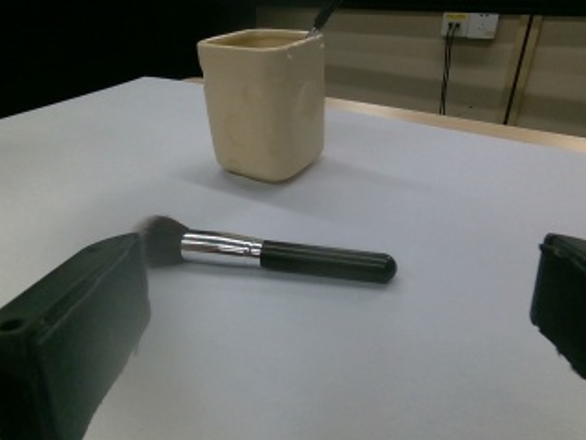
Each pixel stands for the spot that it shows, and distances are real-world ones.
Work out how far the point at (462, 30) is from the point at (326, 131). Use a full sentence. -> The distance of the point at (462, 30) from the point at (326, 131) is about 112.8 centimeters.
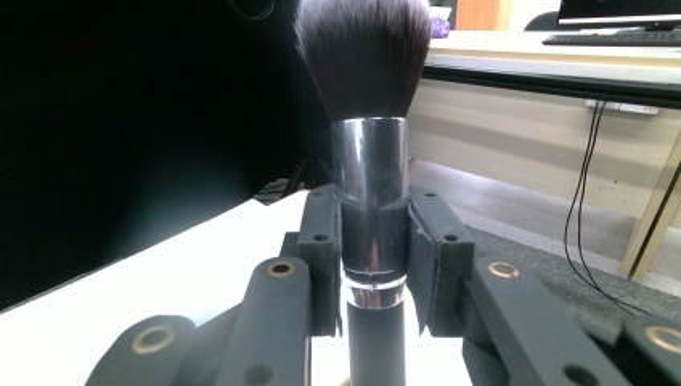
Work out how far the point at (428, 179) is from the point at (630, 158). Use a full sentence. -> The distance of the point at (428, 179) from the point at (630, 158) is about 77.3 centimeters.
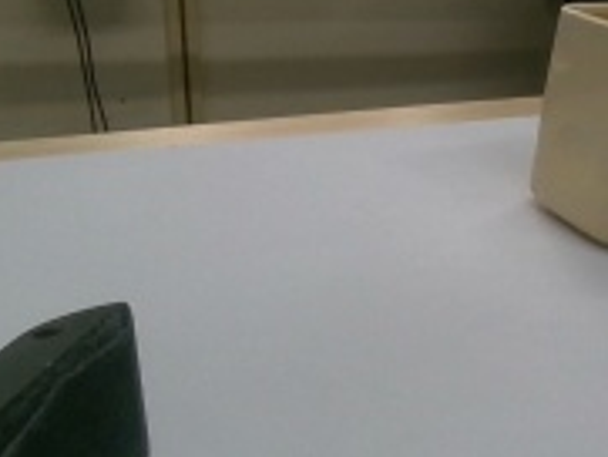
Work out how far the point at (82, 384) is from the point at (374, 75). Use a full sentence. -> The distance of the point at (82, 384) from the point at (374, 75) is about 172.4 centimeters.
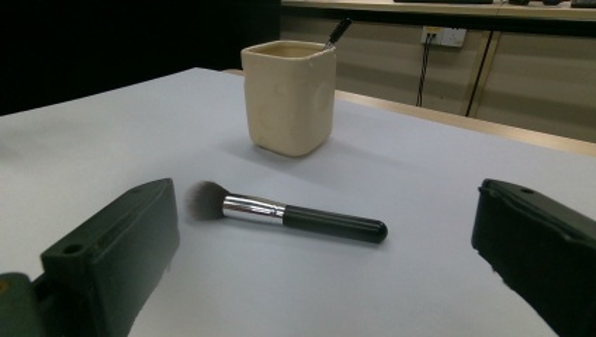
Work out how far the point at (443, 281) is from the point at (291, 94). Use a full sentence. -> The distance of the point at (443, 281) from the point at (291, 94) is about 20.4 centimeters.
